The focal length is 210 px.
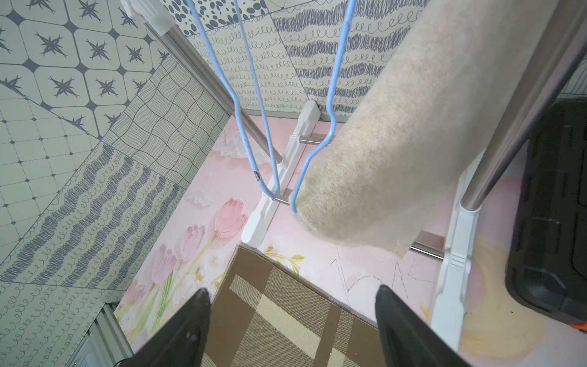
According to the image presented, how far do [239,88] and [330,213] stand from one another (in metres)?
0.655

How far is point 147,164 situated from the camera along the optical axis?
65.4 cm

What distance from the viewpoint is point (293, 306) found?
404 mm

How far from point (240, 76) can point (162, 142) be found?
32.6 cm

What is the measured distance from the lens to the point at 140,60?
0.588m

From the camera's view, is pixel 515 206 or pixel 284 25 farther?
pixel 284 25

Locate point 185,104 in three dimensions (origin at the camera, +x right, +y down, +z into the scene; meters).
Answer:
(-0.371, -0.254, 0.714)

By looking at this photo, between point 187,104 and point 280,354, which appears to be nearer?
point 280,354

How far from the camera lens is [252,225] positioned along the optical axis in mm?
482

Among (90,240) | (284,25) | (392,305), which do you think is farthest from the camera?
(90,240)

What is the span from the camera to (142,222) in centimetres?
67.9

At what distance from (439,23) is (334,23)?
294 millimetres

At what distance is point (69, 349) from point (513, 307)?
3.380 ft

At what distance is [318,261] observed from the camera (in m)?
0.428

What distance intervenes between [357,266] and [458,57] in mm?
337

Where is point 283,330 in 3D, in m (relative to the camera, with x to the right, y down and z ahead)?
(-0.020, 0.255, 0.392)

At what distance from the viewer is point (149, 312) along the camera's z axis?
0.556 m

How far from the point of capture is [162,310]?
543 millimetres

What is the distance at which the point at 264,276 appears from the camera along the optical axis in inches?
17.85

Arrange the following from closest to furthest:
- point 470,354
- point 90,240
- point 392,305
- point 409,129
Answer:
point 392,305 < point 409,129 < point 470,354 < point 90,240

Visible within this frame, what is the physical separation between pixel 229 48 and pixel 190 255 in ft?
1.761

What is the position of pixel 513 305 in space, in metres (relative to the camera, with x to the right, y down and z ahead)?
(0.300, 0.155, 0.292)

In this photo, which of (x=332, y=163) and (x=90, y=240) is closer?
(x=332, y=163)
